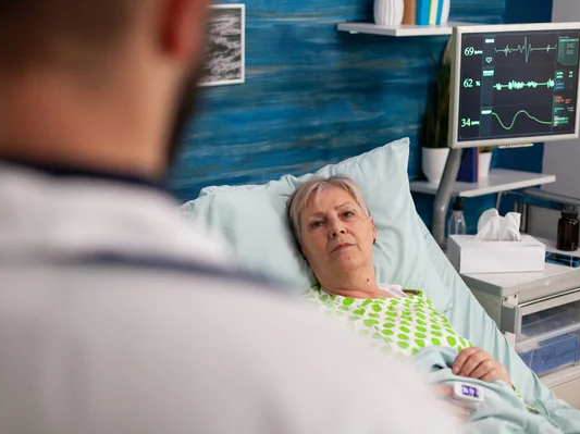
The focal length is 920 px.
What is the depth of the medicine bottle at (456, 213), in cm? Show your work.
Edge pixels: (457, 197), (457, 234)
Physical size ≈ 13.5 cm
Apparent size = 234 - 197 = 37 px
Depth = focal length × physical size / apparent size = 920 × 13.5 / 37 = 335.7 cm
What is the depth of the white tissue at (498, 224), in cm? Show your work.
Edge pixels: (477, 224), (520, 224)
Physical size ≈ 14.6 cm
Apparent size = 520 - 477 = 43 px
Depth = focal length × physical size / apparent size = 920 × 14.6 / 43 = 312.4 cm
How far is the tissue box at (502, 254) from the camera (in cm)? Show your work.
Edge pixels: (447, 254), (545, 254)
Physical size ≈ 32.8 cm
Apparent size = 545 - 447 = 98 px
Depth = focal length × physical size / apparent size = 920 × 32.8 / 98 = 307.9 cm
